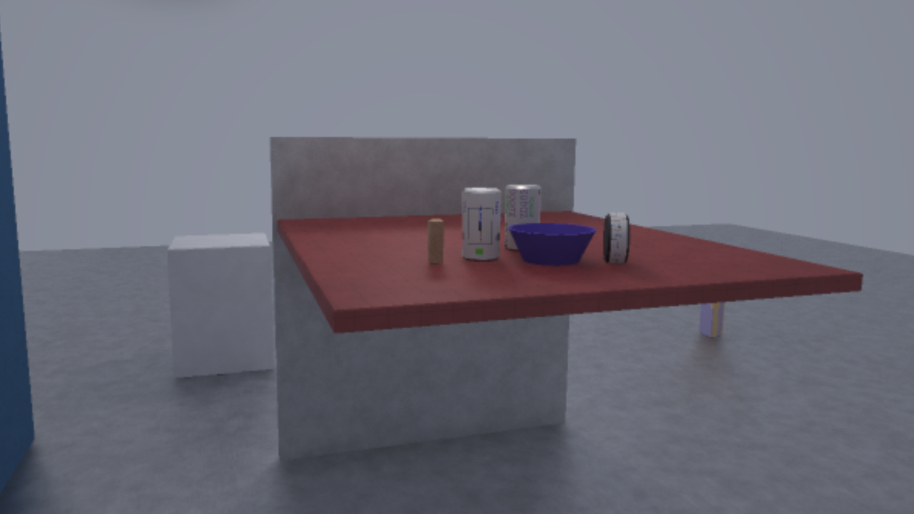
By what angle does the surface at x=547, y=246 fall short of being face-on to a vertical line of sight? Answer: 64 deg
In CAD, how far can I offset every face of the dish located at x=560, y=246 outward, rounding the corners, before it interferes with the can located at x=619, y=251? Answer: 1.5 cm
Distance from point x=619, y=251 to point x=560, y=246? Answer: 9.8 cm
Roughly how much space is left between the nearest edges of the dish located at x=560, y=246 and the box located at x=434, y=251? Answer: 11.6 cm
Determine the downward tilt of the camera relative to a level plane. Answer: 10 deg
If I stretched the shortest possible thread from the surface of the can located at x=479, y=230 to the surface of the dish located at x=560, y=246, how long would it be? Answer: 1.4 cm
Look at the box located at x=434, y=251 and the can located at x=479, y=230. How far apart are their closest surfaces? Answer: 4.7 cm
